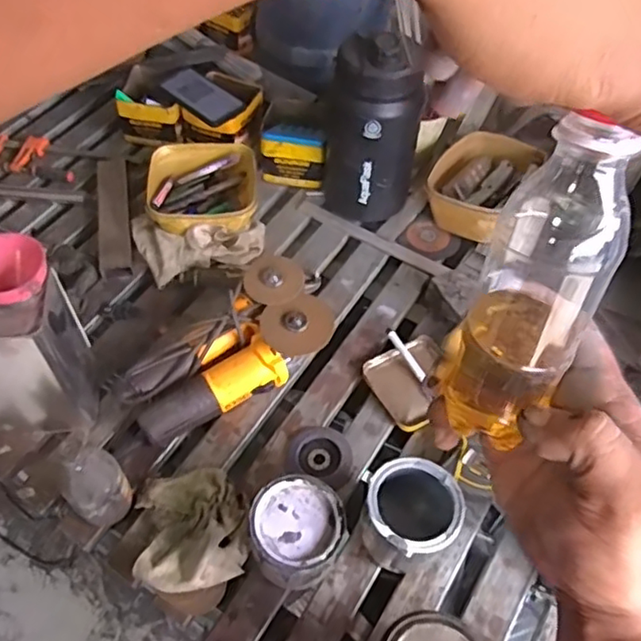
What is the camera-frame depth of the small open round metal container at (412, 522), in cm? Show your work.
Edge pixels: (404, 457), (404, 573)
True size across the line of sight ≈ 13.4 cm
Size in pixels = 573 − 457 = 116 px
Focal length ≈ 610 px
Depth = focal length × true size ÷ size in pixels = 610 × 13.4 ÷ 116 = 70.5 cm
